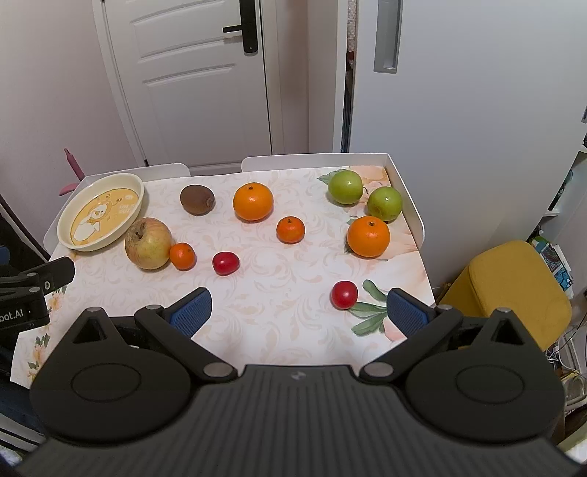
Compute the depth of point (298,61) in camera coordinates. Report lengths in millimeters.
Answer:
~1090 millimeters
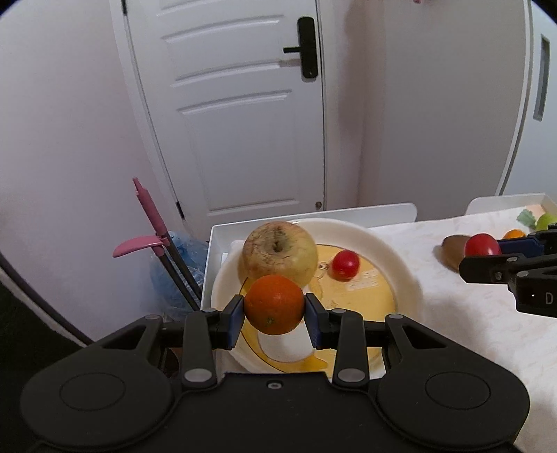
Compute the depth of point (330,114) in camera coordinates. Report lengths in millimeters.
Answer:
~1035 millimeters
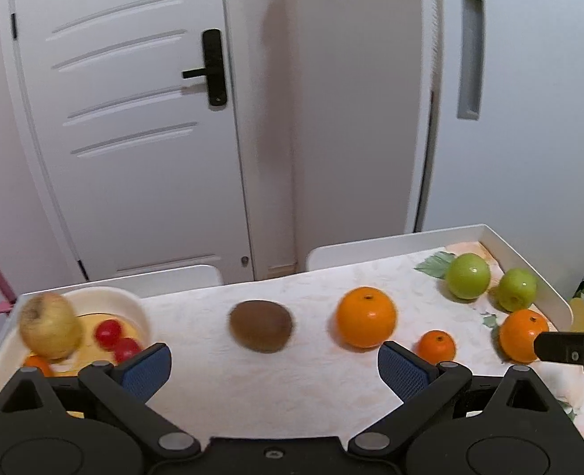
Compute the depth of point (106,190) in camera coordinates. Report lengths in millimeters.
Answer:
~1112 millimeters
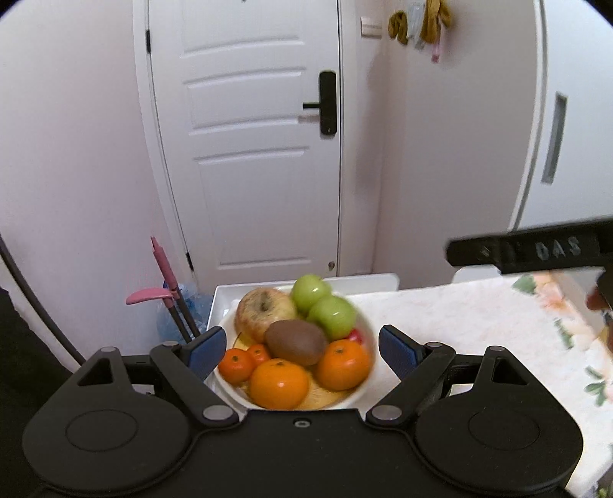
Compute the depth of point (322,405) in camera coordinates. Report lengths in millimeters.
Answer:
~278 millimeters
